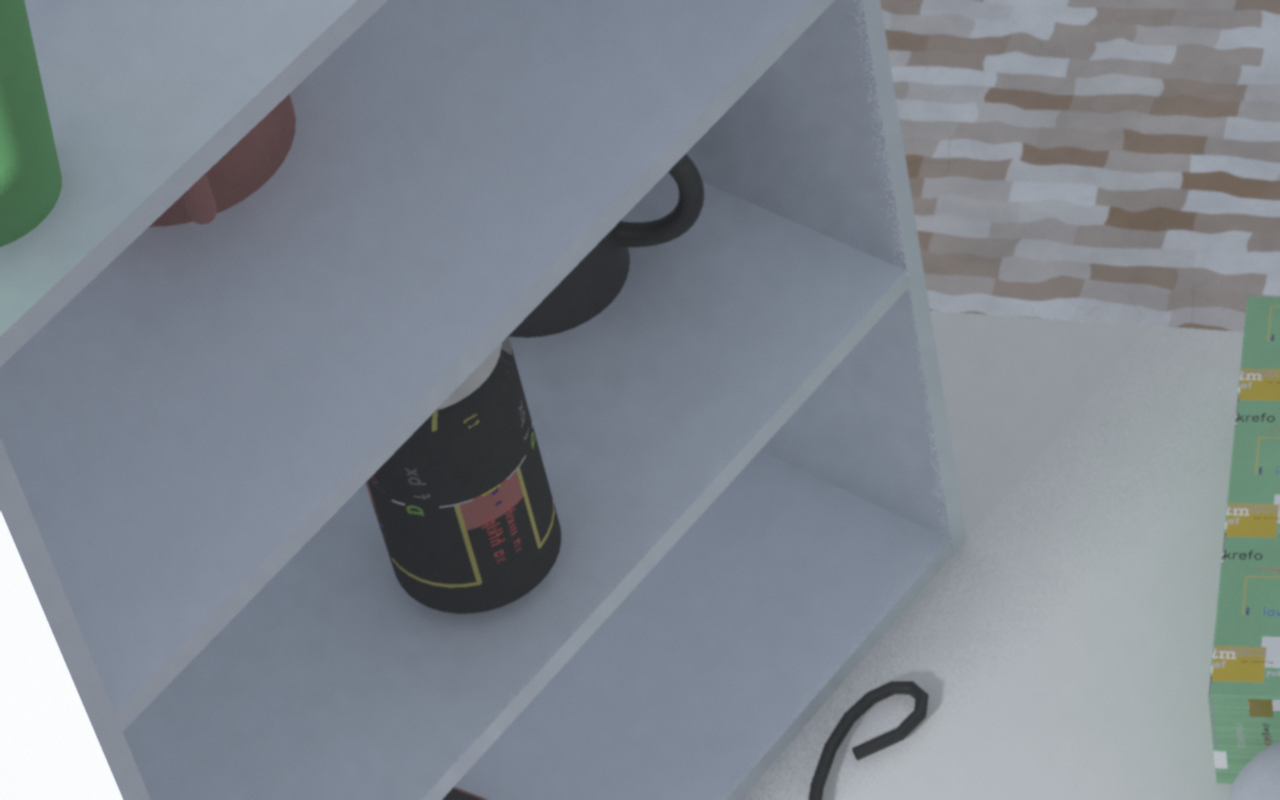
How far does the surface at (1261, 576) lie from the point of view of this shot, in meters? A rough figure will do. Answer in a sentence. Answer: In camera coordinates, the surface at (1261, 576) has a depth of 1.6 m.
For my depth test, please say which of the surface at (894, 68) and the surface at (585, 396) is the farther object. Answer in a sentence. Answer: Measured from the camera, the farther of the surface at (894, 68) and the surface at (585, 396) is the surface at (894, 68).
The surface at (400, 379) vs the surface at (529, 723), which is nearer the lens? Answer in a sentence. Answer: Of the two, the surface at (400, 379) and the surface at (529, 723), the one nearest the camera is the surface at (400, 379).
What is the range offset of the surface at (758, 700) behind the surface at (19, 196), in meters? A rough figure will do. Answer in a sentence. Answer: The depth gap between the surface at (19, 196) and the farther surface at (758, 700) is 0.5 m.
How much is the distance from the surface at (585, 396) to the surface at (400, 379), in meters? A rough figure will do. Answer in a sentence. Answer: A string stretched from the surface at (585, 396) to the surface at (400, 379) would measure 0.2 m.
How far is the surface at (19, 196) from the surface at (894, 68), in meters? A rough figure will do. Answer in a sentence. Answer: A string stretched from the surface at (19, 196) to the surface at (894, 68) would measure 2.1 m.
